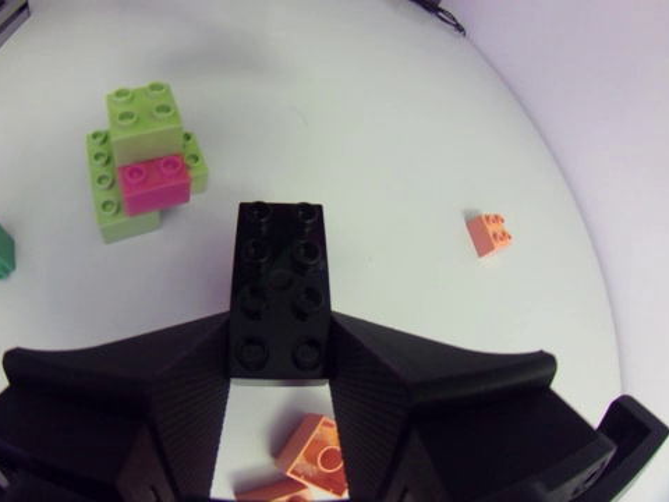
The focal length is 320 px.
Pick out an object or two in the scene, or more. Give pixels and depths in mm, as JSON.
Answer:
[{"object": "orange brick", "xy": [318, 453], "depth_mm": 118}, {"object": "black eight-stud brick", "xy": [279, 285], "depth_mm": 98}]

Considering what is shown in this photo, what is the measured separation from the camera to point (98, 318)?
0.377ft

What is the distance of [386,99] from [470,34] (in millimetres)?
678

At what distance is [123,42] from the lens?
18.6 centimetres

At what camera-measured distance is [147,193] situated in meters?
0.113

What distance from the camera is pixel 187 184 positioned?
12.5cm

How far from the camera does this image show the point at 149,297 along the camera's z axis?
131mm

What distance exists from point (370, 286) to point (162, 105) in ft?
0.485

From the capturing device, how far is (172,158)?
12.0cm

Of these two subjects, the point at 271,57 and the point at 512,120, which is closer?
the point at 271,57

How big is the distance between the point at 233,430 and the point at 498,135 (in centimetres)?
46.2

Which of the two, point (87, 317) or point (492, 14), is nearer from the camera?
point (87, 317)

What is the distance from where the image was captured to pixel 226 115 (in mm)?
197

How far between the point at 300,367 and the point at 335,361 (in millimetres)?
10

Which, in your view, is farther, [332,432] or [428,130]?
[428,130]

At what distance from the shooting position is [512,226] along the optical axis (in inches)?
11.84

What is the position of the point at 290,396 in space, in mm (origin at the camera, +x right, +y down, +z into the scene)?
(-19, 72, 143)

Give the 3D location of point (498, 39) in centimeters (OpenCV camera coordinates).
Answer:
(44.6, -51.9, 59.9)
